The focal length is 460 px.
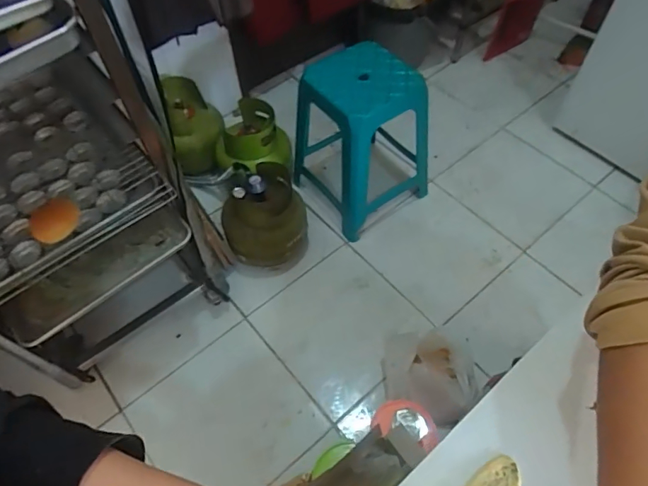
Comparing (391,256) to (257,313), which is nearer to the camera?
(257,313)

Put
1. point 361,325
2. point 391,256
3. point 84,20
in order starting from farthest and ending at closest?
1. point 391,256
2. point 361,325
3. point 84,20

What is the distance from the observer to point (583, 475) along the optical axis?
38.8 cm

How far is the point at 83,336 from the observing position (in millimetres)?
1247

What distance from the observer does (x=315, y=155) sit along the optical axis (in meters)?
1.596

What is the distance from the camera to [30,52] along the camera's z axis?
66.6 centimetres

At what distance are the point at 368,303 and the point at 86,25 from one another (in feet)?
3.189

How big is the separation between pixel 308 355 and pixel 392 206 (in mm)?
588

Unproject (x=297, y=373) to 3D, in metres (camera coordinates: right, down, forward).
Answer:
(-0.074, 0.364, 1.297)

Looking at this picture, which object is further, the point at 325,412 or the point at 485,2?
the point at 485,2

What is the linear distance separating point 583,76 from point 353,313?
3.506 ft

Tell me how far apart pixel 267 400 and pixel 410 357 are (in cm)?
40.7

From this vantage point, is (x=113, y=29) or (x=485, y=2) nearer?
(x=113, y=29)

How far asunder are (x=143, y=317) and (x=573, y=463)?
117.3 centimetres

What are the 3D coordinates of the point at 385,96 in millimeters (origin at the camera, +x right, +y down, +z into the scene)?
(152, -364, 1150)

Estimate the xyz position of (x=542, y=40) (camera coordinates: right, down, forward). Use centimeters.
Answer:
(88.9, -82.1, 186.7)

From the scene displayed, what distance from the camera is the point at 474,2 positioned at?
5.678 feet

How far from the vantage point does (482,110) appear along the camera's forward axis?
6.015 ft

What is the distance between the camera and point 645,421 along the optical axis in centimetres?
30.6

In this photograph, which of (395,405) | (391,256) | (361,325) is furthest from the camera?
(391,256)

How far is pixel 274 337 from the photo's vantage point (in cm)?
135.2

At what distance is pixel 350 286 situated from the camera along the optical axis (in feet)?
4.642

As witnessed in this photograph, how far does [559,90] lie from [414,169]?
2.285 ft
